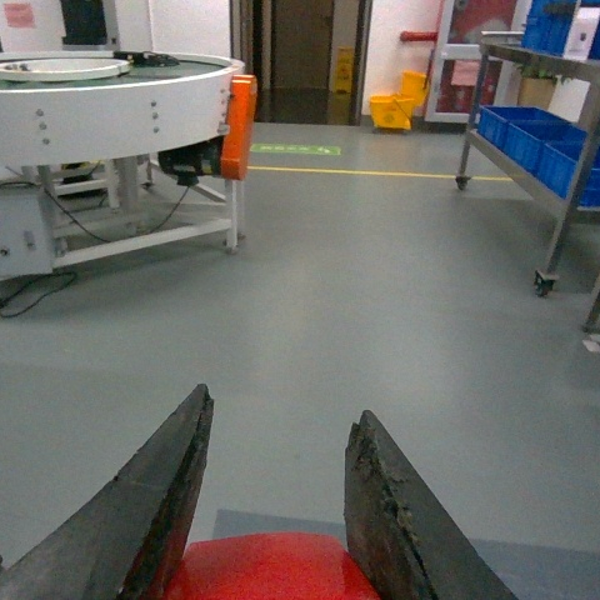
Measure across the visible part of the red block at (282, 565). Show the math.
Physical size ≈ 2.8 cm
Edges: (180, 565), (356, 565)
Size in the image = 356 - 180 = 176 px
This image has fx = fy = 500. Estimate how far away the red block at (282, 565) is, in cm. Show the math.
Depth = focal length · physical size / size in the image = 500 · 2.8 / 176 = 8.0 cm
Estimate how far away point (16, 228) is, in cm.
180.6
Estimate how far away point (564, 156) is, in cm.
202.8
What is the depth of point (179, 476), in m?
0.077
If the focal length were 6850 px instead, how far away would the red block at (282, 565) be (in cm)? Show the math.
Depth = focal length · physical size / size in the image = 6850 · 2.8 / 176 = 109.0 cm
